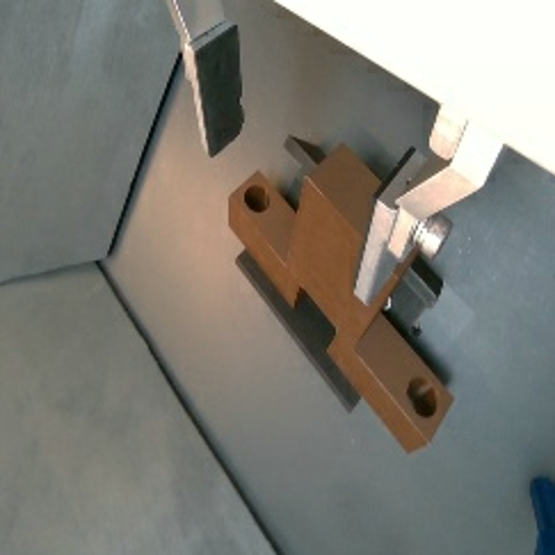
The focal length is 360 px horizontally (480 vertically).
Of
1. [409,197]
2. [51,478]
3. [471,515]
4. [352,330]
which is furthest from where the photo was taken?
[51,478]

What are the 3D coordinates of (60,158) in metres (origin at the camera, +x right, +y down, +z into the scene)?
(-0.214, -0.088, 0.343)

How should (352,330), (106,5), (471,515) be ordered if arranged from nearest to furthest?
(352,330), (471,515), (106,5)

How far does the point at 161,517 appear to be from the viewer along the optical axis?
1.075ft

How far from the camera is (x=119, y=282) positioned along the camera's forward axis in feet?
1.309

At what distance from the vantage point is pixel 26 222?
365 mm

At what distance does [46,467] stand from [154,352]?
4.93 inches

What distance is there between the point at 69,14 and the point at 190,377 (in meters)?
0.269

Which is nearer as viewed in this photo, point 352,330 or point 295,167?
point 352,330

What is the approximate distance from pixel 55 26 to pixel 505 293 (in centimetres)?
38.3

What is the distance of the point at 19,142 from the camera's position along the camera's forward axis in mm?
332

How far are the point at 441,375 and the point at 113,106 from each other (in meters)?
0.331

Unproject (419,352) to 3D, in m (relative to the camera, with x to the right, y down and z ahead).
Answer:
(0.101, 0.041, 0.257)

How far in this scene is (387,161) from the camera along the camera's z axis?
0.831 ft

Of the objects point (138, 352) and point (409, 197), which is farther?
point (138, 352)

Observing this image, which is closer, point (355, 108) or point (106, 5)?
point (355, 108)

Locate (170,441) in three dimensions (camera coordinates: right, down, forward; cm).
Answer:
(-10.6, 12.2, 35.0)

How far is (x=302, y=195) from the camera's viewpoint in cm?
19.3

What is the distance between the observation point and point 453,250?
0.788ft

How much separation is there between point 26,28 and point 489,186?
0.374 metres

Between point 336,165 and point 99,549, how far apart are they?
324mm

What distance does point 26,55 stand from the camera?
30.3 cm

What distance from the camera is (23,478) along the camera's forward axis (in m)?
0.330
